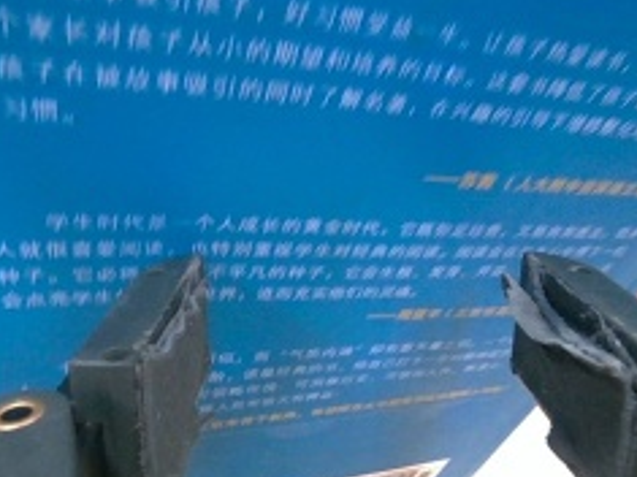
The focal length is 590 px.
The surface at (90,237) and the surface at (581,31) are 9.4 centimetres apart.
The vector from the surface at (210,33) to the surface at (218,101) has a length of 1.1 centimetres.
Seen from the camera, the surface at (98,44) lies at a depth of 8.5 centimetres.
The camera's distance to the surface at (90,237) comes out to 10.6 centimetres.
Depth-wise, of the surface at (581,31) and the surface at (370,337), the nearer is the surface at (581,31).
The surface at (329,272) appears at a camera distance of 12.7 centimetres.
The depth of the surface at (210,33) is 8.8 centimetres.
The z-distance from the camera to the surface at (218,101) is 9.6 centimetres.
